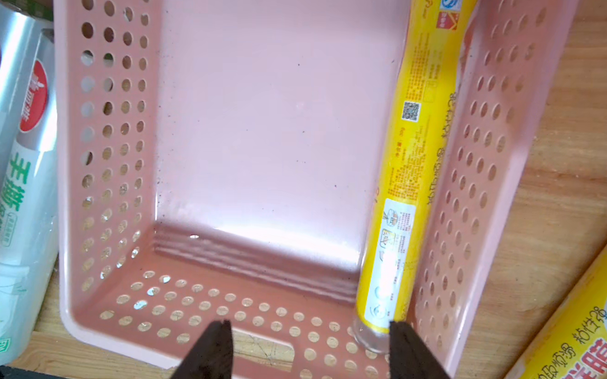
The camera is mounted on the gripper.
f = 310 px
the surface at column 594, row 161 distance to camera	21.0cm
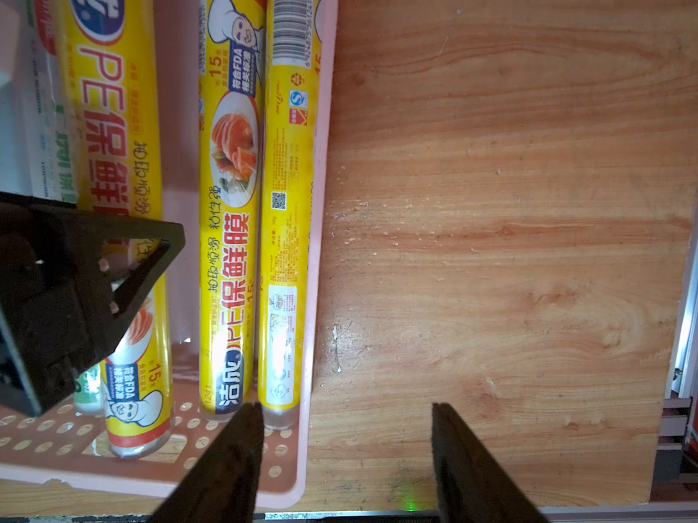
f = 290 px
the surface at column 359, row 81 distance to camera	21.8cm
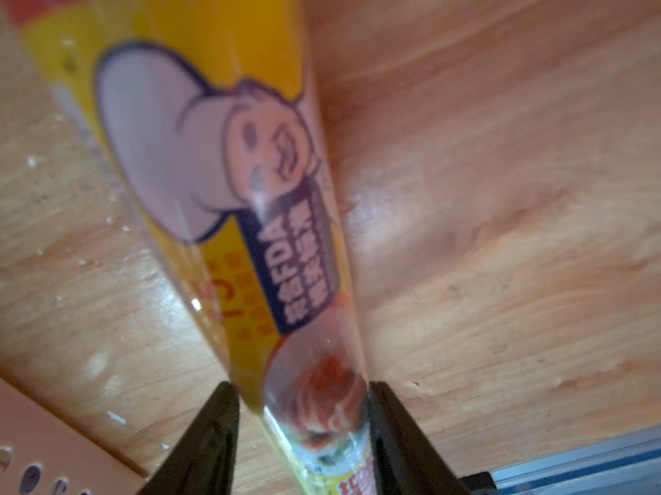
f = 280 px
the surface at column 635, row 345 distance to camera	14.9cm
